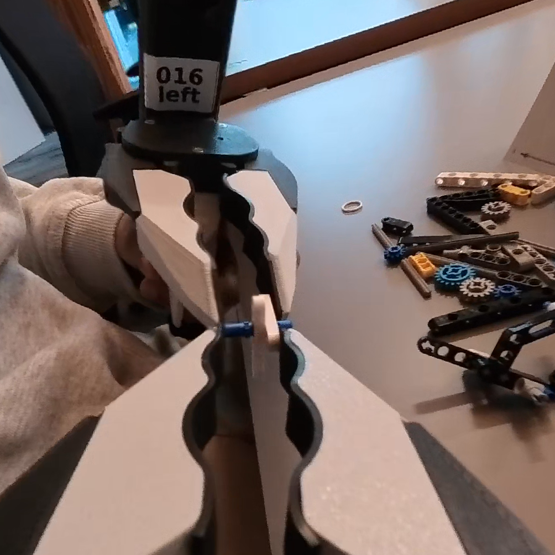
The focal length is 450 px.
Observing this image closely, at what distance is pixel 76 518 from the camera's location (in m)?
0.06

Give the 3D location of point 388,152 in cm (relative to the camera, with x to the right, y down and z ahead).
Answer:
(10.4, -11.1, 46.3)

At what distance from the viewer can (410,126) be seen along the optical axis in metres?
0.50

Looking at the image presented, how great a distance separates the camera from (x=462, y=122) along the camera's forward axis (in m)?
0.47

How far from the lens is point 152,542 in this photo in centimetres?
6.1

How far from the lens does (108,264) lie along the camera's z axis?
11.94 inches

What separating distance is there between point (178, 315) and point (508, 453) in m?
0.15

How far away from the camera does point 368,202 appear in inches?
15.24

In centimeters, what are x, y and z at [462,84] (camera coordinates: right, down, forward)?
(20.3, -20.3, 56.3)

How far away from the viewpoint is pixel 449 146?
0.44 meters

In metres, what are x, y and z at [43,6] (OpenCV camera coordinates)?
(-0.585, -0.646, 1.240)

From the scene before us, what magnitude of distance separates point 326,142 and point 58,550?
0.51 meters

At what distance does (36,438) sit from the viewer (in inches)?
6.83

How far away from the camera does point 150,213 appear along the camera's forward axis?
19.1 cm
